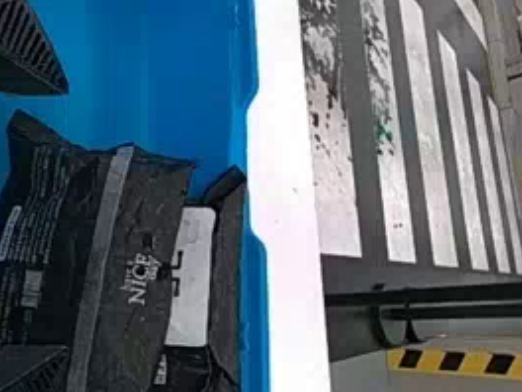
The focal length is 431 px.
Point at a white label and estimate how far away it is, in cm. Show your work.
Position in the image: (193, 278)
Opposite edges: (186, 344), (195, 206)
Apparent size = √((195 − 186)² + (344 − 206)²) = 138 px
True size ≈ 6.3 cm
Distance from the camera = focal length × true size / apparent size = 431 × 6.3 / 138 = 19.7 cm
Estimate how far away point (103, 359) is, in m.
0.16
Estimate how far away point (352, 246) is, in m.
2.09
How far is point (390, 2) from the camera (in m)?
3.17
